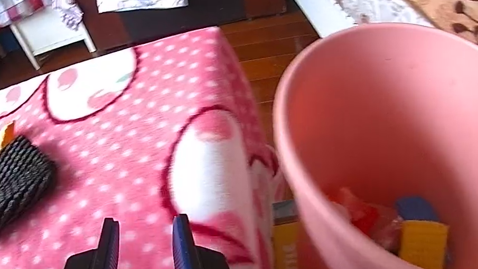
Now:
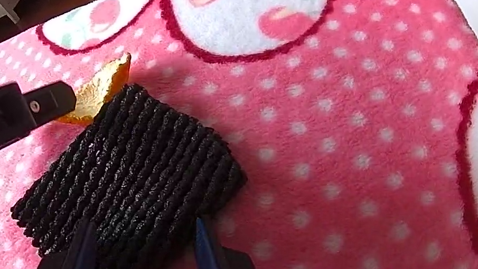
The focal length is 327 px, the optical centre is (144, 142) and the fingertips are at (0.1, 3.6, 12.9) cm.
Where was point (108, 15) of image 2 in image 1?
[15, 96]
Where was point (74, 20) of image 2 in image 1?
out of view
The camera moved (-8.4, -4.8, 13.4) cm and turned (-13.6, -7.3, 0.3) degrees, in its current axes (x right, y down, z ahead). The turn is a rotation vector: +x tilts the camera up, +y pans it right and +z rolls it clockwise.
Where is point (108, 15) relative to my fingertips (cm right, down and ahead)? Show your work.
In image 1: (15, 96)
Lens distortion: too large to triangulate
Estimated depth ≈ 23.2 cm
Right of the camera ≈ -2.7 cm
Down from the camera ≈ -9.6 cm
From the fingertips = (right, down, depth) - fingertips = (-2.7, -9.6, 23.2) - (0.1, 3.6, 12.9) = (-2.8, -13.2, 10.3) cm
Is that point where the fingertips would close? no
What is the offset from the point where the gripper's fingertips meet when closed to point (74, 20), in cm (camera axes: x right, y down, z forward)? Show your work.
In image 1: out of view, so can't triangulate
Estimated depth ≈ 24.9 cm
Right of the camera ≈ -5.7 cm
Down from the camera ≈ -10.0 cm
From the fingertips = (right, down, depth) - fingertips = (-5.7, -10.0, 24.9) - (0.1, 3.6, 12.9) = (-5.8, -13.6, 12.0) cm
Is that point where the fingertips would close? no
